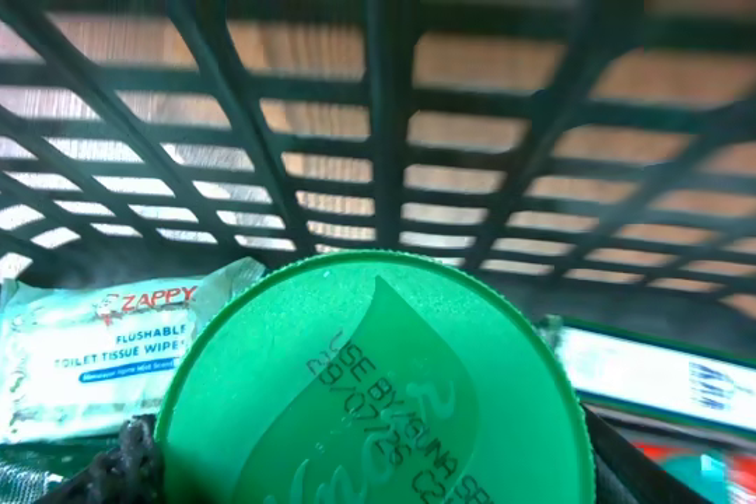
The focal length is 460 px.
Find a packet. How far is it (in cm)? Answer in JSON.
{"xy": [87, 347], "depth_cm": 18.7}
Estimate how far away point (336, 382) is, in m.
0.07
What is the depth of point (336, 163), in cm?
13.0
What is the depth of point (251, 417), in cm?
7.3
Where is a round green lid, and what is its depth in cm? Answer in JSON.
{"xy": [370, 389], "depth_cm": 7.2}
